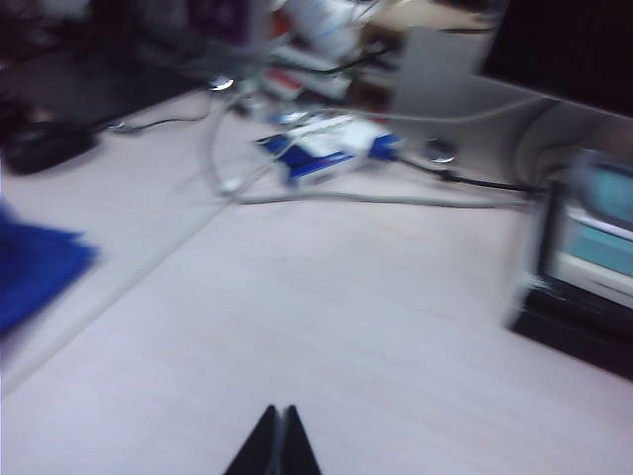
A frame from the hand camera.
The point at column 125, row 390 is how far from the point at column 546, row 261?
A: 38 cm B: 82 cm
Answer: A: 38 cm
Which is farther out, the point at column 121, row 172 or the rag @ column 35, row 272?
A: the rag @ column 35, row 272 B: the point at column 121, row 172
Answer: B: the point at column 121, row 172
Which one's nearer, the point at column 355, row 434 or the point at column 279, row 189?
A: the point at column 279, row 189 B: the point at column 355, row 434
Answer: B: the point at column 355, row 434
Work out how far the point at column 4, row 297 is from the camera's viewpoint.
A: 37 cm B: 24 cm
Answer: A: 37 cm
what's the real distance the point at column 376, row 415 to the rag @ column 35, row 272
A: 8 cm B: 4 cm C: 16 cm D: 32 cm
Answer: D: 32 cm
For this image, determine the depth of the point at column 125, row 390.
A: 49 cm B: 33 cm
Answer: B: 33 cm
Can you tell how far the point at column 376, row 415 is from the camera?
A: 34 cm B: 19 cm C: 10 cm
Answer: A: 34 cm
